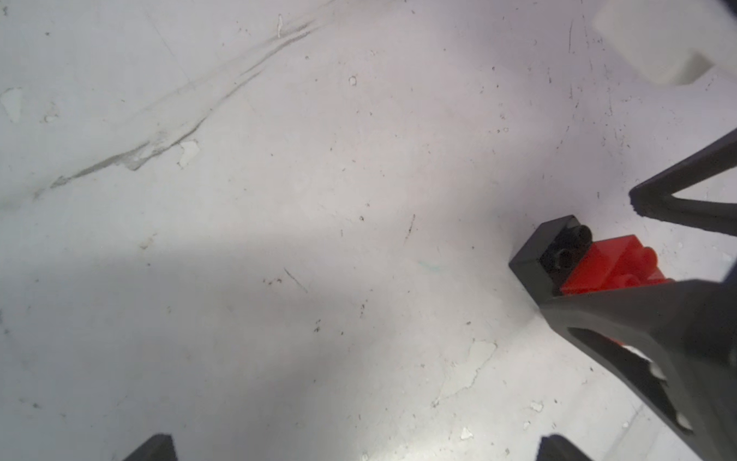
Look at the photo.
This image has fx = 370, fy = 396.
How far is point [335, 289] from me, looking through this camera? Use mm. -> Roughly 148 millimeters
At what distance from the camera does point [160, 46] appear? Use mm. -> Roughly 143 millimeters
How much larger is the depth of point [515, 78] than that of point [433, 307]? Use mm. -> Roughly 41 millimeters
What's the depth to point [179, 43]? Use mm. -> Roughly 146 millimeters
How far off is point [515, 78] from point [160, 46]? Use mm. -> Roughly 169 millimeters
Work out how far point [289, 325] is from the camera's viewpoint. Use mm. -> Roughly 140 millimeters
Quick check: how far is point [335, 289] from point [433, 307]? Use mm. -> Roughly 45 millimeters
